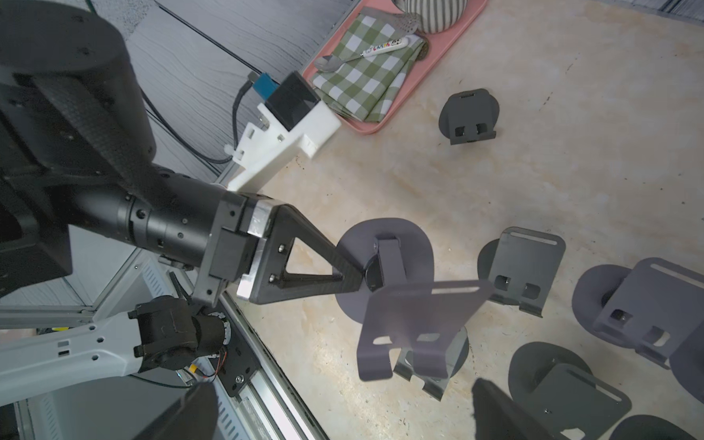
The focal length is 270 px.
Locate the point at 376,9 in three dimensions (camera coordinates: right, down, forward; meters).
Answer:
(0.043, -0.359, 0.512)

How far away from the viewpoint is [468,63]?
451 millimetres

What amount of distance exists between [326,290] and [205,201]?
0.10 meters

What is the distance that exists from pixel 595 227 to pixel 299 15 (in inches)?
24.39

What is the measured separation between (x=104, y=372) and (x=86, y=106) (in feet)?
1.05

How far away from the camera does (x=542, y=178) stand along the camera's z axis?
0.37 metres

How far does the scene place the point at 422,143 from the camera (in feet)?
1.44

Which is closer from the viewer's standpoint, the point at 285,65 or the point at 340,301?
the point at 340,301

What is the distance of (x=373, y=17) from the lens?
0.51 meters

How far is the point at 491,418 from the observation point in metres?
0.08

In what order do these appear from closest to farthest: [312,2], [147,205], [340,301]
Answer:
[147,205] → [340,301] → [312,2]

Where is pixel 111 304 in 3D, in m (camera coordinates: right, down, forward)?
(-0.520, 0.170, 0.548)

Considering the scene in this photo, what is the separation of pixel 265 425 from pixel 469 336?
0.33m

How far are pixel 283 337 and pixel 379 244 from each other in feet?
1.03

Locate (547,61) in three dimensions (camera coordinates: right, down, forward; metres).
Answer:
(0.284, -0.214, 0.409)

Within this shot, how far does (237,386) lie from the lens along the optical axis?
41.5 centimetres

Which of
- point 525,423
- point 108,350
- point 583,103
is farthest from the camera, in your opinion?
point 583,103

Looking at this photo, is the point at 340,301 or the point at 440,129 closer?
the point at 340,301

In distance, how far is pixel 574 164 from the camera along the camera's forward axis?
0.36 m

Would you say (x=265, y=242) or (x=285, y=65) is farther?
(x=285, y=65)

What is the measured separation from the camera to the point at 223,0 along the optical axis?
0.48 metres

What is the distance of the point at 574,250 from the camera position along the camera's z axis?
33.2cm

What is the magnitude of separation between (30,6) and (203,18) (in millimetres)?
462
